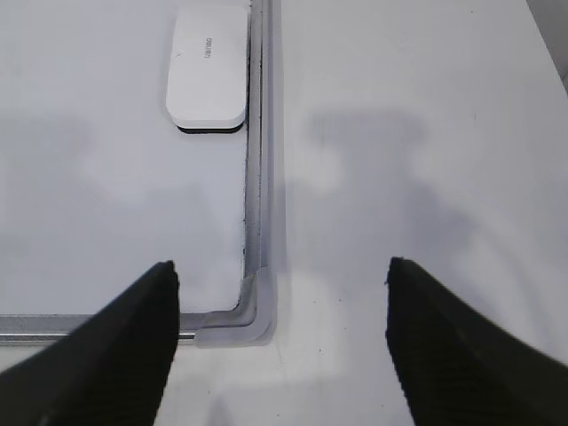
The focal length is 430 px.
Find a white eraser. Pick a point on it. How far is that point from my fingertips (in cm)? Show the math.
Where the fingertips would meet: pixel (281, 288), depth ~ 12.1 cm
White eraser: pixel (206, 99), depth ~ 34.8 cm
Ahead = object depth - fingertip depth = 34.8 - 12.1 = 22.7 cm
Right of the fingertips ~ -6.2 cm
Down from the fingertips ~ -10.3 cm
Straight-line distance = sqrt(ahead**2 + right**2 + down**2) = sqrt(22.7**2 + (-6.2)**2 + (-10.3)**2) = 25.7 cm
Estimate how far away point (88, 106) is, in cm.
37.0
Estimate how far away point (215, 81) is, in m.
0.357
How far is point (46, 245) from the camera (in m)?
0.305
